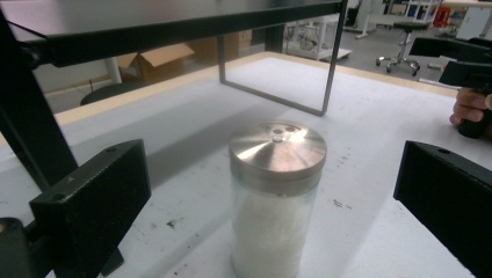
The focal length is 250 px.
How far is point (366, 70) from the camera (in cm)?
284.8
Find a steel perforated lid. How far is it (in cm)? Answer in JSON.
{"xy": [277, 148], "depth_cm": 12.0}
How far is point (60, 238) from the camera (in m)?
0.06
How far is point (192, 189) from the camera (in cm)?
23.8
